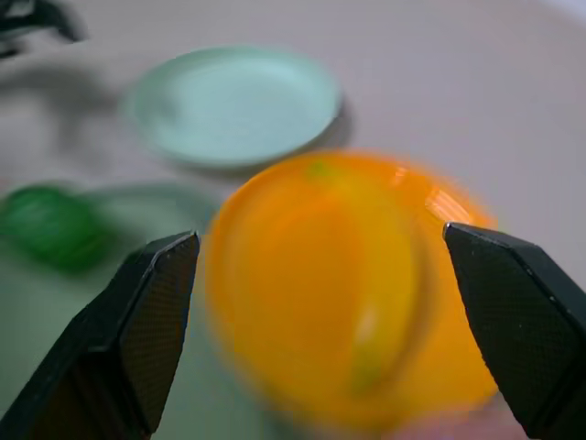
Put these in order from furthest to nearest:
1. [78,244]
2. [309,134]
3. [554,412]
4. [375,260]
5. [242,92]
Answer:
[242,92]
[309,134]
[375,260]
[78,244]
[554,412]

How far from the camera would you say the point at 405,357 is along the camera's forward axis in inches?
7.60

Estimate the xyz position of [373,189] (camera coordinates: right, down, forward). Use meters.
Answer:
(0.065, -0.023, 0.279)

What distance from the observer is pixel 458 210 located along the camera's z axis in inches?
9.73

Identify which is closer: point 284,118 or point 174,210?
point 174,210

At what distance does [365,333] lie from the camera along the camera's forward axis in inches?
8.14

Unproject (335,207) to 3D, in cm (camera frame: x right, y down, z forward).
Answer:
(3.5, -0.8, 27.1)

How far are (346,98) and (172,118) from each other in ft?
0.57

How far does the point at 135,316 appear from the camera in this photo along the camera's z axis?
62mm

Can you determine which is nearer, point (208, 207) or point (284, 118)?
point (208, 207)

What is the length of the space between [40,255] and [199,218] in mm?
99

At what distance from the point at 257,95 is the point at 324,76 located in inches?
2.76

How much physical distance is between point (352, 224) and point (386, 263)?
1.55 inches

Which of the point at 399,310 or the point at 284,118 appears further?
the point at 284,118

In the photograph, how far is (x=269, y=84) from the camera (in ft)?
1.25

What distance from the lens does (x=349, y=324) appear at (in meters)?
0.21

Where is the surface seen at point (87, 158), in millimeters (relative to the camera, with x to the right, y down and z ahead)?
(-175, -53, 312)

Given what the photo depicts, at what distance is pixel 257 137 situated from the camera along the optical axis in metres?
0.32

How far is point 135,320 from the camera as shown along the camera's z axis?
0.203ft

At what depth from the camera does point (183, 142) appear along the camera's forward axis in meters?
0.32

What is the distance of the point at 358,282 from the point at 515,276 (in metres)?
0.16

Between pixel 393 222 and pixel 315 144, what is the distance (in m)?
0.10

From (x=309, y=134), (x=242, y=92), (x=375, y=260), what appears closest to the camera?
(x=375, y=260)
